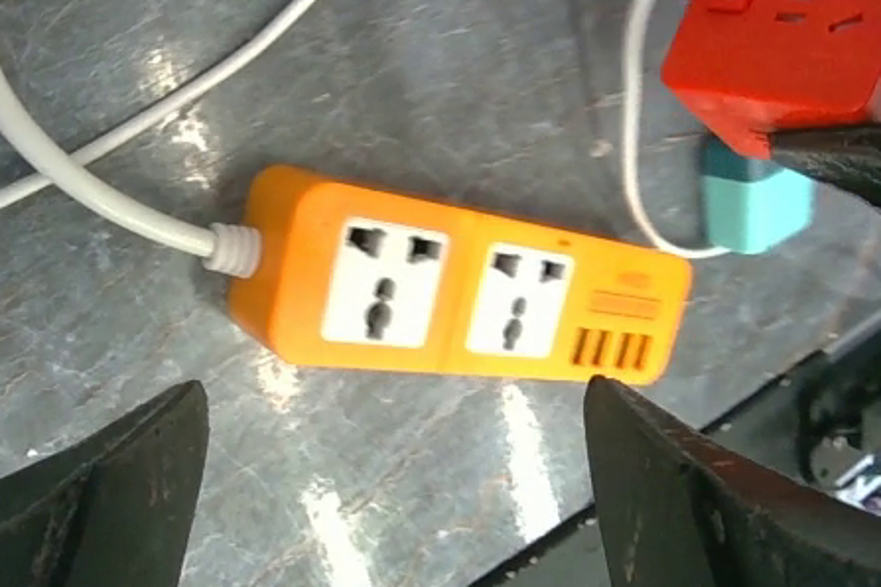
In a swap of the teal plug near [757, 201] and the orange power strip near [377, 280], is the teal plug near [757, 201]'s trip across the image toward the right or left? left
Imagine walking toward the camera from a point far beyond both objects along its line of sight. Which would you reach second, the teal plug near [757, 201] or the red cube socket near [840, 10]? the red cube socket
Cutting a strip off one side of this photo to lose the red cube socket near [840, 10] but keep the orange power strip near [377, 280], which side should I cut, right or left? right
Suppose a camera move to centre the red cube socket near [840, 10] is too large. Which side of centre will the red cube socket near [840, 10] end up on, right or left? left
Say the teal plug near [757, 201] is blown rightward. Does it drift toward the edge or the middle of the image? the edge
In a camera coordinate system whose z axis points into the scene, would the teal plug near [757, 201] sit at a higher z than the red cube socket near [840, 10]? yes
